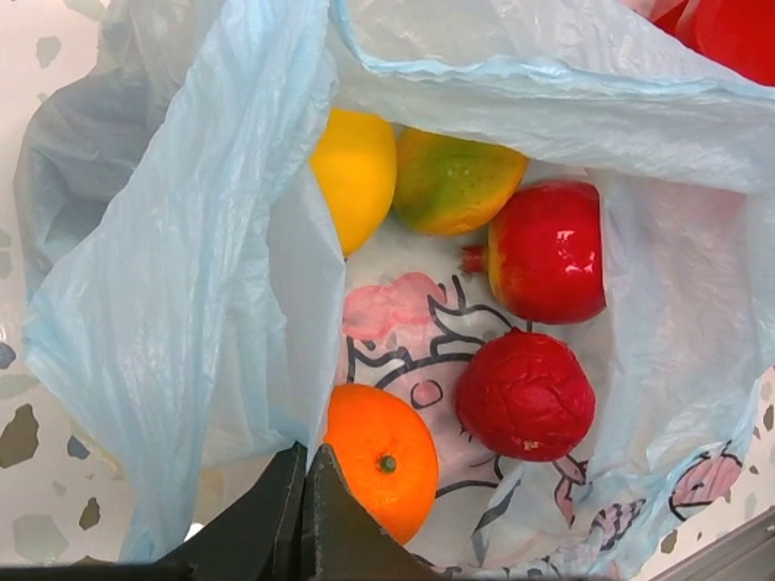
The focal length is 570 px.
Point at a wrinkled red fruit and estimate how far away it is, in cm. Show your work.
Pixel: (524, 394)
Edge pixels: (476, 353), (579, 440)
Apparent size = sqrt((579 - 476)^2 + (440 - 353)^2) = 135 px
Physical size ≈ 6.5 cm
Depth = focal length * physical size / apparent size = 570 * 6.5 / 135 = 27.4 cm
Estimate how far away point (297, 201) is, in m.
0.13
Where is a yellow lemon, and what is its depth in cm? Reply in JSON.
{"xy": [354, 154], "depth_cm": 23.8}
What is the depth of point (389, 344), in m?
0.31
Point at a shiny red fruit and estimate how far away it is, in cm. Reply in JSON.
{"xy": [543, 256], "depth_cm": 27.6}
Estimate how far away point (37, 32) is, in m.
0.25
